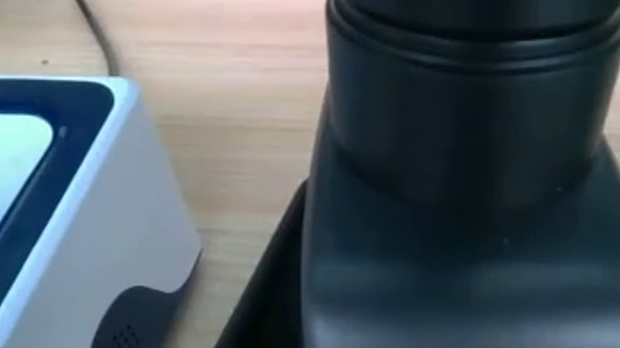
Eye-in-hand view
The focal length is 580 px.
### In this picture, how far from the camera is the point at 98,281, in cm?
13.5 centimetres

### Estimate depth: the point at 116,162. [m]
0.145 metres

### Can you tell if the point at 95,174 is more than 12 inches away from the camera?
no

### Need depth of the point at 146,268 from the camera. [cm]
15.5 centimetres

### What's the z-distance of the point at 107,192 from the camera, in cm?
14.1 centimetres

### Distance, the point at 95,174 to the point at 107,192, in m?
0.006 metres

